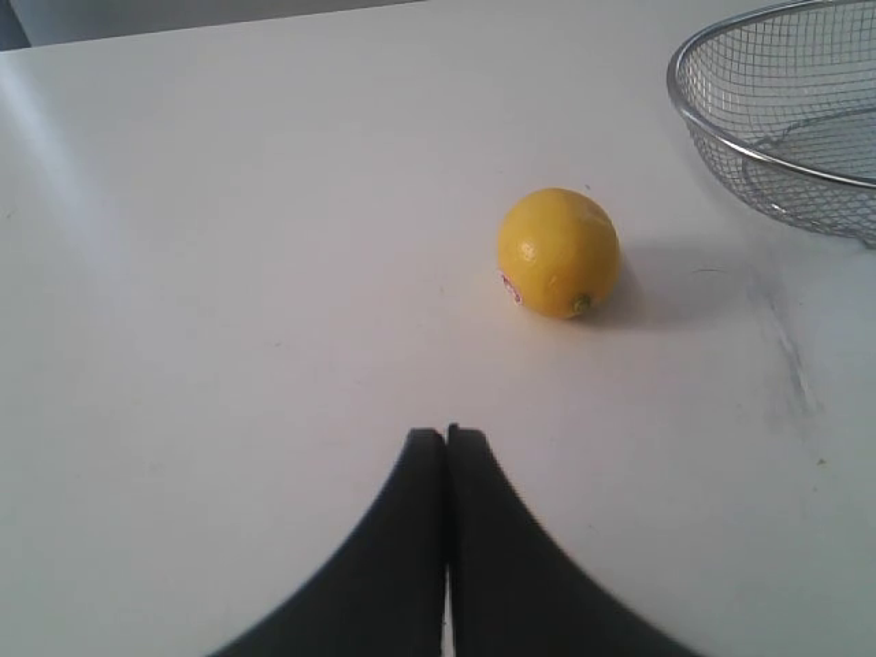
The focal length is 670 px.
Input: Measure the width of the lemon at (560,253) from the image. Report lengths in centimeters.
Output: It's about 5.3 cm across.
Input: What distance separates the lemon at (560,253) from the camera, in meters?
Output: That's 0.287 m.
